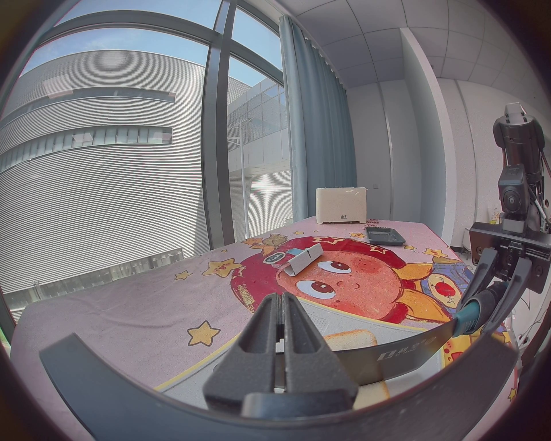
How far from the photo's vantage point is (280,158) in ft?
3.851

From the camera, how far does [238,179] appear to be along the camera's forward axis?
2.938 ft

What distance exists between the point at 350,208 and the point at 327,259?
0.403m

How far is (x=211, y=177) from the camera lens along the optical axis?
696 mm

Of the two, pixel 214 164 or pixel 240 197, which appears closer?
pixel 214 164

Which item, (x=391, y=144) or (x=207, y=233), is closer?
(x=207, y=233)

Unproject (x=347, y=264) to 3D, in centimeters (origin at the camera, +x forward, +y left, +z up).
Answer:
(27.7, -14.7, -9.0)

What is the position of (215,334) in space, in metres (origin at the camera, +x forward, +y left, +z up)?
(0.132, 0.066, -0.126)

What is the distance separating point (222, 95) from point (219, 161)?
36.9 cm

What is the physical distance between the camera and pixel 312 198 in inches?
42.13

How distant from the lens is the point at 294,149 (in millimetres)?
998

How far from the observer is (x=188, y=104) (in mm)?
617

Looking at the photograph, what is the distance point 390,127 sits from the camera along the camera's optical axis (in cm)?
191.0

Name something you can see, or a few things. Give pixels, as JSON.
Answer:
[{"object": "bread", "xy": [349, 338]}]

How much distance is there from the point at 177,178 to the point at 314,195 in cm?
87.9

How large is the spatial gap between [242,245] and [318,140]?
100.9 centimetres

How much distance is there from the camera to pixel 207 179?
2.373ft
